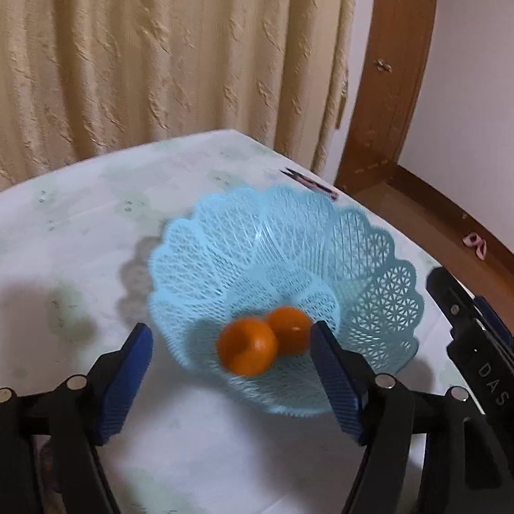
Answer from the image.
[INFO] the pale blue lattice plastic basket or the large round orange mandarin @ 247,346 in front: the large round orange mandarin
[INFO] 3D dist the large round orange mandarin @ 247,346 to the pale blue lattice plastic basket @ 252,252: 130 mm
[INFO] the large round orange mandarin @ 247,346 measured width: 37 mm
